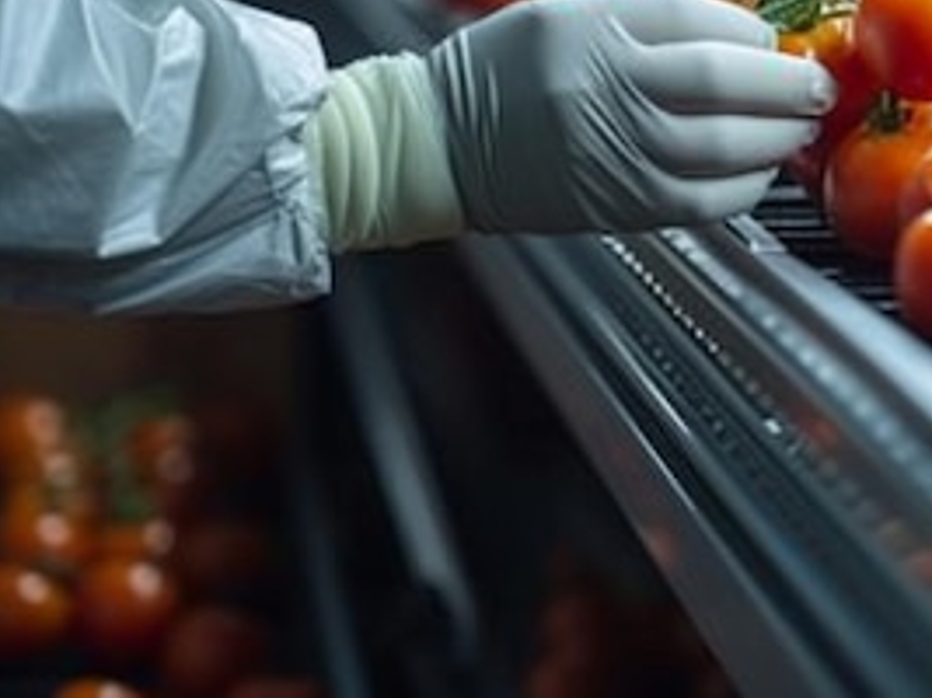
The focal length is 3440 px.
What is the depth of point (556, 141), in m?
1.232
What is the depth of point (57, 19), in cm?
119.0
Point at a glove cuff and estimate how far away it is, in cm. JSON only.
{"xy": [382, 158], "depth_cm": 126.8}
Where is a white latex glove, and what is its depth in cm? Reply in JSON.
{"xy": [567, 123], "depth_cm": 122.4}
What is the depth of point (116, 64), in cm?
119.0
